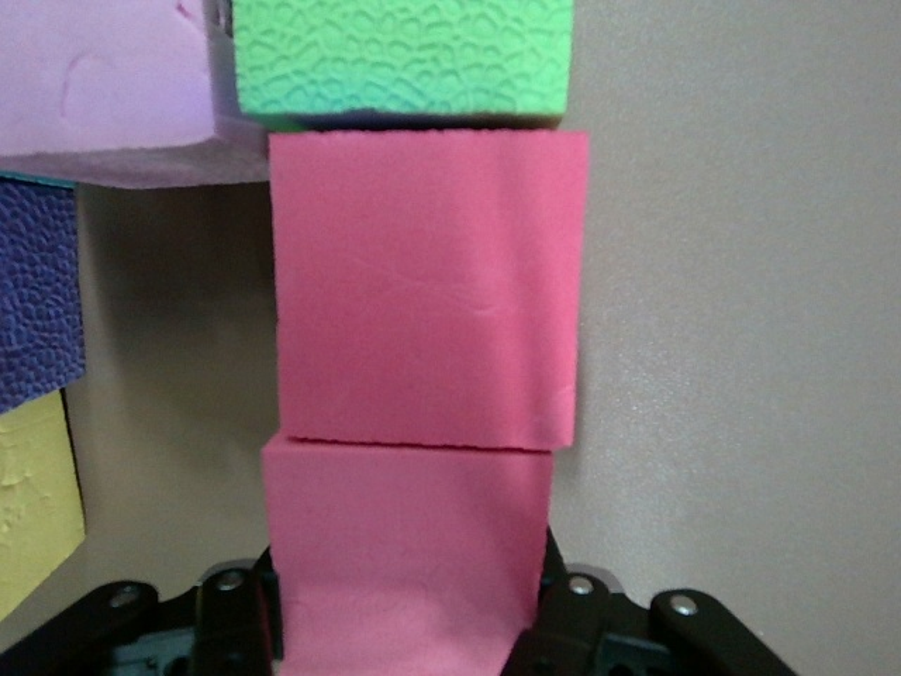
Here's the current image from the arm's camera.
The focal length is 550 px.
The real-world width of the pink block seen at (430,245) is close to 5.7 centimetres.
